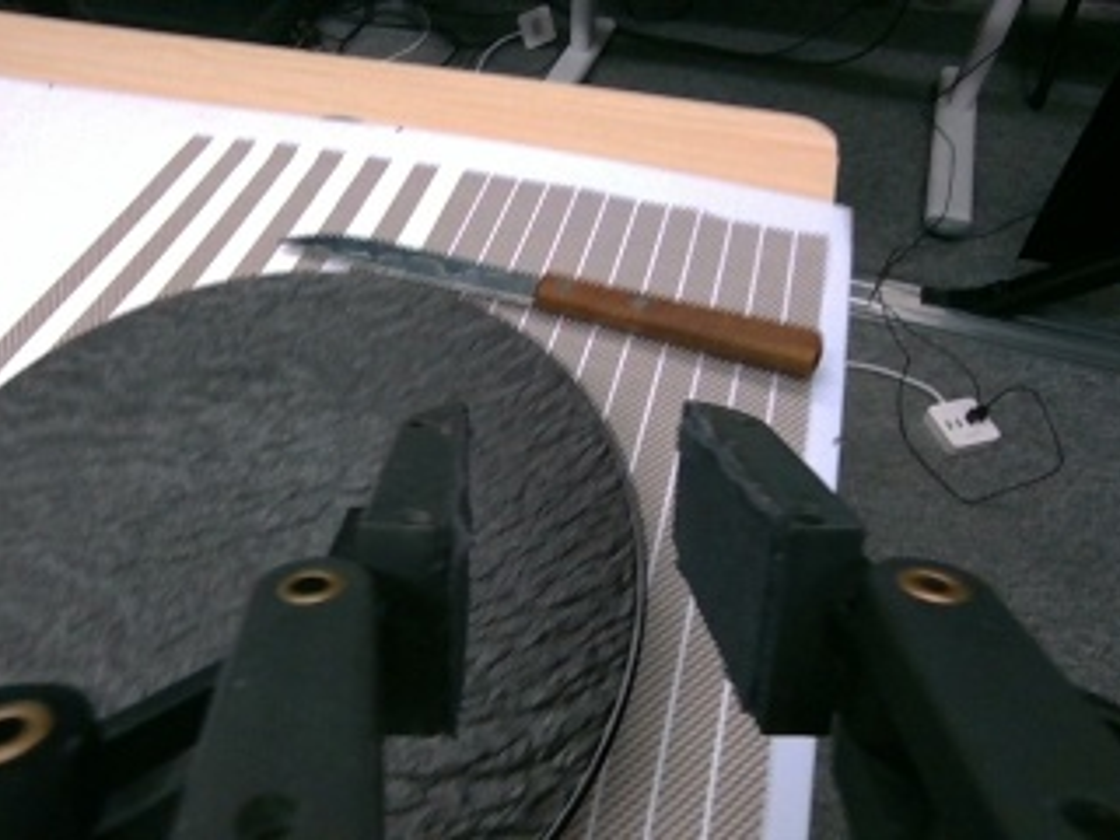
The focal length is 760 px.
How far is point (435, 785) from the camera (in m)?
0.17
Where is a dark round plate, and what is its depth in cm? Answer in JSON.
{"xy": [162, 463], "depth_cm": 23.2}
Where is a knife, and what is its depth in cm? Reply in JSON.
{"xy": [736, 337], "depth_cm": 25.4}
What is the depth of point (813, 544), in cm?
6.7
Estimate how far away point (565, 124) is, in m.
0.40
